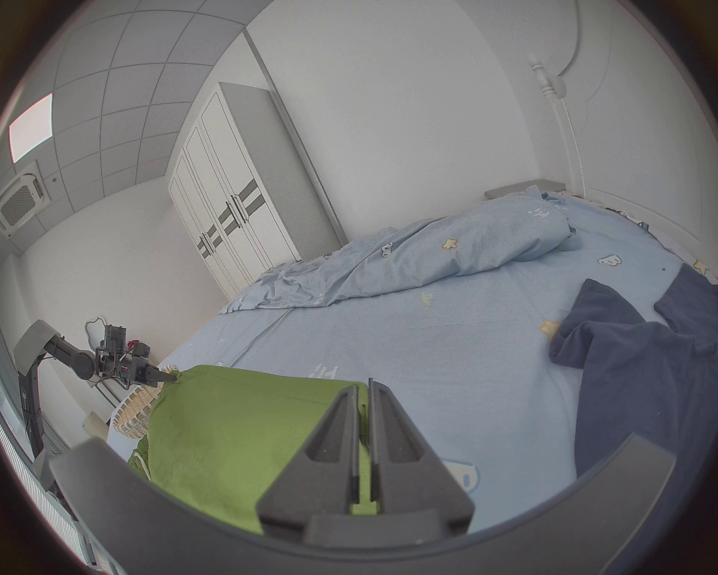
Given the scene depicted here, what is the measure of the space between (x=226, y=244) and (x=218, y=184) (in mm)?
558

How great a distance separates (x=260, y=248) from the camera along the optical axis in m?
1.42

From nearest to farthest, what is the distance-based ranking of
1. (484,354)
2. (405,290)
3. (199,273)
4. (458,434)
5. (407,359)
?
(458,434) → (484,354) → (407,359) → (405,290) → (199,273)

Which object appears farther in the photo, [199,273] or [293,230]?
[199,273]

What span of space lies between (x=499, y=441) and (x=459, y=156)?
1.41 meters

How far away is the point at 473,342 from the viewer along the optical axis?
22.7cm

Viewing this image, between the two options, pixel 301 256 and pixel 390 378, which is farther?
pixel 301 256

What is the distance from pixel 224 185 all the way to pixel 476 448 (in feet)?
5.99

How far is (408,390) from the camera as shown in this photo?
0.695 feet

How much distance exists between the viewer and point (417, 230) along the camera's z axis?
1.823 ft

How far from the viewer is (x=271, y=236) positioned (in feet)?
4.29

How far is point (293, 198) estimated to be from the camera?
130.3 cm

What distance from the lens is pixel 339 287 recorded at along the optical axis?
53.4 cm

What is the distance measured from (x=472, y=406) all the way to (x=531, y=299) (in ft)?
0.63

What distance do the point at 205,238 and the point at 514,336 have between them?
239.9 centimetres

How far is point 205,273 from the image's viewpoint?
2083 mm

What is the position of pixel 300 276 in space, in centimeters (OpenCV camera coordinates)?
(-20.6, -4.1, 68.3)

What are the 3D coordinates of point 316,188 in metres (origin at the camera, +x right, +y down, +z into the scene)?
(-0.347, -0.831, 1.501)

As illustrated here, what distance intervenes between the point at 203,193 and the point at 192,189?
247 millimetres

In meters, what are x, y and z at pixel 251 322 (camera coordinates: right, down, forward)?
(-0.403, 0.131, 0.678)

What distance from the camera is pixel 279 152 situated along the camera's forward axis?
3.989ft

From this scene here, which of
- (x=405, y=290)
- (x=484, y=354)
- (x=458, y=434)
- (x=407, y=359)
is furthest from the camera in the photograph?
(x=405, y=290)
